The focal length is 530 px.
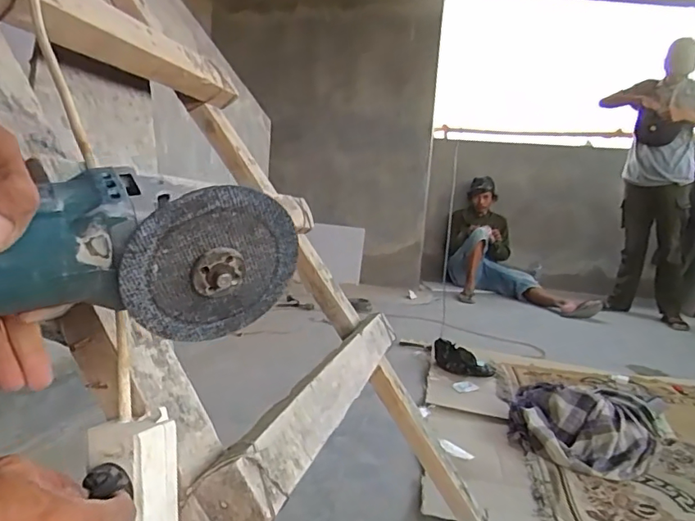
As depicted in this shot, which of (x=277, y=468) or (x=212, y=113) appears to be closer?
(x=277, y=468)

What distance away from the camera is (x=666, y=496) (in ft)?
4.053

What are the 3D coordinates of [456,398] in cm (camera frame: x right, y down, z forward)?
(38.6, 48.6, 183.9)

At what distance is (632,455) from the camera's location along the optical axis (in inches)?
52.94

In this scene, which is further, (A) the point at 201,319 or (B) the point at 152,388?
(B) the point at 152,388

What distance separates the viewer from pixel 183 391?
465mm

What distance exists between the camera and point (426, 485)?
1173mm

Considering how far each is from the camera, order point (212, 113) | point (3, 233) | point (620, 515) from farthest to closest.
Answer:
point (620, 515), point (212, 113), point (3, 233)

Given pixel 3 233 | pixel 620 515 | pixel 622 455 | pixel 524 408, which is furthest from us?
pixel 524 408

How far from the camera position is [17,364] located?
33.1 cm

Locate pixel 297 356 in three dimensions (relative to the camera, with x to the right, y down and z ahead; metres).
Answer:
(-0.260, 0.501, 2.732)

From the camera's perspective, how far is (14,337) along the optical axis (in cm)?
33.1

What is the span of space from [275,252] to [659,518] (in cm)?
125.2

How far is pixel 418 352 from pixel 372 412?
0.666 metres

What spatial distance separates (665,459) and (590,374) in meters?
0.690

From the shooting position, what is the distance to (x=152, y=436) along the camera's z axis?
1.262ft

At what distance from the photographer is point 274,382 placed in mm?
2722

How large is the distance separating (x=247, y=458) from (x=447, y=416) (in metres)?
1.316

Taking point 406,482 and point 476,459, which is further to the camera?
point 476,459

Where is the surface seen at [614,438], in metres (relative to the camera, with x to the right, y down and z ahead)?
(0.710, 0.474, 1.381)

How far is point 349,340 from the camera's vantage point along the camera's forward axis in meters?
0.774

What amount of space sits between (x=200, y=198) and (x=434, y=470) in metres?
0.825

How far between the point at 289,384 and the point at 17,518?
8.104ft
